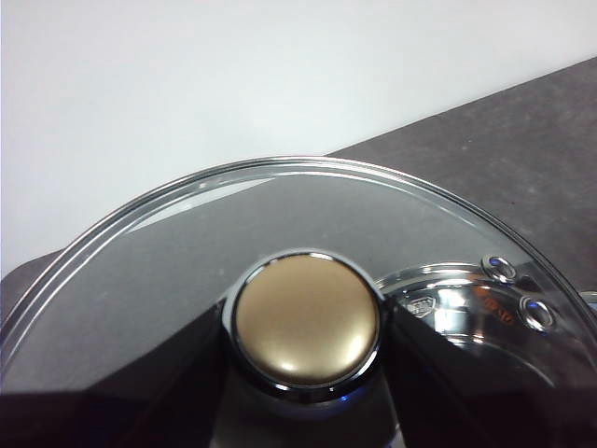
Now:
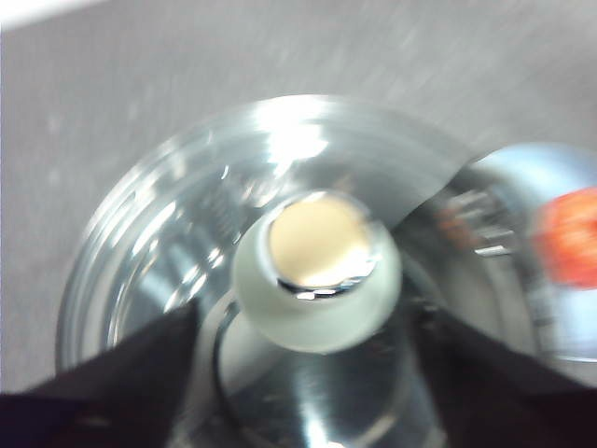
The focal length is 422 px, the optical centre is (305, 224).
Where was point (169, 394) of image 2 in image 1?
on the gripper
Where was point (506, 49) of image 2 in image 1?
out of view
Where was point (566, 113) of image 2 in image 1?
out of view
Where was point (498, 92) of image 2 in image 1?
out of view
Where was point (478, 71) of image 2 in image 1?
out of view
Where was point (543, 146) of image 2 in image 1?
out of view
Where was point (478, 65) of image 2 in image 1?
out of view
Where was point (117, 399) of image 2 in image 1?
on the gripper
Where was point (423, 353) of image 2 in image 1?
on the gripper
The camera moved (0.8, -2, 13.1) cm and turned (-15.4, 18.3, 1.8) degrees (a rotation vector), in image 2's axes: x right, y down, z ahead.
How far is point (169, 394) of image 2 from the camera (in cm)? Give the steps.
In image 1: it moves with the camera, so can't triangulate
Estimated depth ≈ 10.8 cm
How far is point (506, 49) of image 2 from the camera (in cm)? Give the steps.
In image 1: out of view, so can't triangulate
Estimated depth ≈ 55.8 cm
